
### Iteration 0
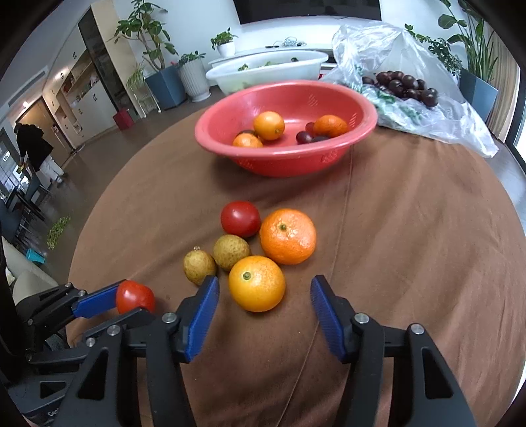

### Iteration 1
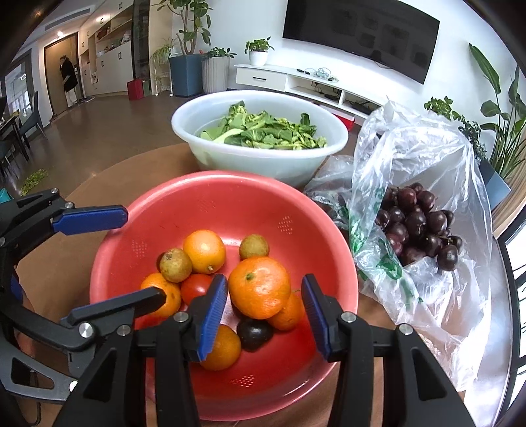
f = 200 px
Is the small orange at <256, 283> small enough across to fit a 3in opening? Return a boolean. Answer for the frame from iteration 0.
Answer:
True
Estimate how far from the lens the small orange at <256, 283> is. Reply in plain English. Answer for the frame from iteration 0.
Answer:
The small orange at <256, 283> appears at a camera distance of 4in.
